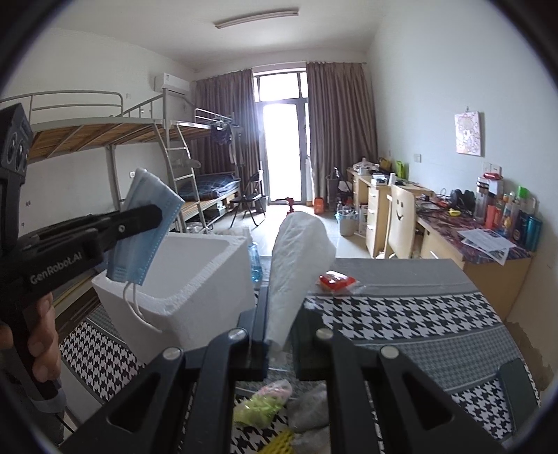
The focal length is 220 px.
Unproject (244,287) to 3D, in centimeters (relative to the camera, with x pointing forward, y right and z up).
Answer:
(30.4, -5.1, -7.3)

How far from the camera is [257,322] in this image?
0.281 feet

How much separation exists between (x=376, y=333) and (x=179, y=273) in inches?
14.00

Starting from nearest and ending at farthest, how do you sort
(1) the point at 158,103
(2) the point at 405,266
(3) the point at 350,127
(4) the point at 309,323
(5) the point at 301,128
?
(4) the point at 309,323, (2) the point at 405,266, (1) the point at 158,103, (3) the point at 350,127, (5) the point at 301,128

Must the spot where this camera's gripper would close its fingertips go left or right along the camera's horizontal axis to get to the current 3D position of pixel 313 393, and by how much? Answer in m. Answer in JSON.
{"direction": "right", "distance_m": 0.042}

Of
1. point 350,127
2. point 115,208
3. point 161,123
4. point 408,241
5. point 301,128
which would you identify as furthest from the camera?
point 301,128

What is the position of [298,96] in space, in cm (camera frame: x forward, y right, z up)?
(328.8, 34.2, 258.0)

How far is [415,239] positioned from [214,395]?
1169mm

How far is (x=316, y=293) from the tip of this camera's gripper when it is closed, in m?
0.320

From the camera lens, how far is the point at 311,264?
111 mm

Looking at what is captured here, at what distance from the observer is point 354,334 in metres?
0.316

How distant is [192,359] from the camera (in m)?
0.067

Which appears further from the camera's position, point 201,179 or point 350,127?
point 201,179

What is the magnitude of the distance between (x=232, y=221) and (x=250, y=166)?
47.20 inches

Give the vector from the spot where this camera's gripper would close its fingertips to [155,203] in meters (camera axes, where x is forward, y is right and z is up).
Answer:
(0.014, -0.097, 0.063)

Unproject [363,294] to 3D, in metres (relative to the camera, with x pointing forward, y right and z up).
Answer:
(0.410, 0.175, -0.118)

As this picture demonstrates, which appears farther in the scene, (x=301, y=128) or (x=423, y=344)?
(x=301, y=128)

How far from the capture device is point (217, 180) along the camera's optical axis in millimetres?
3497

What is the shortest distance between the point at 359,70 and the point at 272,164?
8.184ft

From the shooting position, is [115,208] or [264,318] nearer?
[264,318]

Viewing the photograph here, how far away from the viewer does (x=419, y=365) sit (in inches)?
8.92

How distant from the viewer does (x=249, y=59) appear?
293.7 cm

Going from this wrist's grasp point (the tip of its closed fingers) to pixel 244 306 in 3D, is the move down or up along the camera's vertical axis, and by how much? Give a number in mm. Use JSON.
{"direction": "down", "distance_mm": 65}

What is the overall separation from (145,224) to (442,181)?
1942 mm

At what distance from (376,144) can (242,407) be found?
12.824 feet

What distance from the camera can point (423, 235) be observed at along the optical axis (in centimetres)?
93.3

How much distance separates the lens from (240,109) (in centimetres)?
334.8
